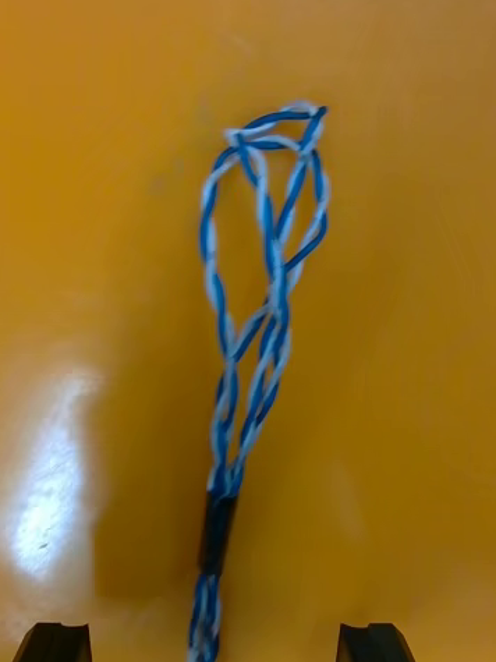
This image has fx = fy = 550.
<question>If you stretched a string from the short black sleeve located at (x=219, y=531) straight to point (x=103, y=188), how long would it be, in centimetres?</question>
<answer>6.8 cm</answer>
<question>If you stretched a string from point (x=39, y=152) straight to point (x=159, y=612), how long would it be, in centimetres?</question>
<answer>9.4 cm</answer>
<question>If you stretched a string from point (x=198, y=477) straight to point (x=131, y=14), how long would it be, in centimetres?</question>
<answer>8.1 cm</answer>
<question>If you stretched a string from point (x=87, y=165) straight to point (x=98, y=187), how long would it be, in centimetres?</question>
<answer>0.4 cm</answer>
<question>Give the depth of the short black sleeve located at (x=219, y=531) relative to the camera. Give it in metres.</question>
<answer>0.106 m</answer>
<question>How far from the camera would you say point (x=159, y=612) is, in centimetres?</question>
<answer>11.3 cm</answer>
